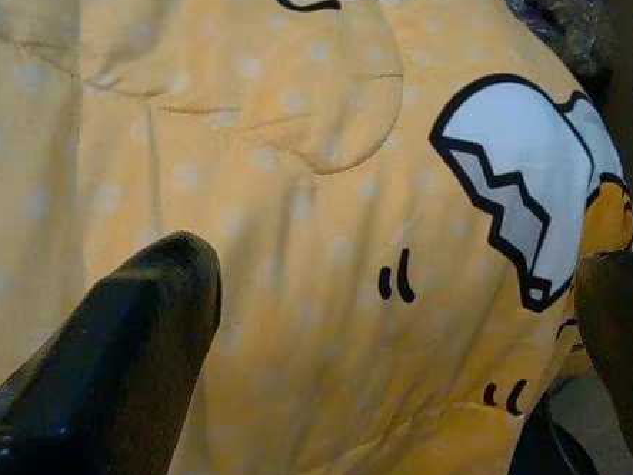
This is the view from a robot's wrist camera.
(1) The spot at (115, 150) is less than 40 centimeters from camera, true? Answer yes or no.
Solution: yes
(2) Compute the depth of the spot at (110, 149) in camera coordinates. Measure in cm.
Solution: 21.7 centimeters
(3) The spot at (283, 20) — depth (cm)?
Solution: 26.6 centimeters
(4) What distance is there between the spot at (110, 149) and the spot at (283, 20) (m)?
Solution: 0.104 meters
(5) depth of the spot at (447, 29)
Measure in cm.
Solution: 30.7 centimeters
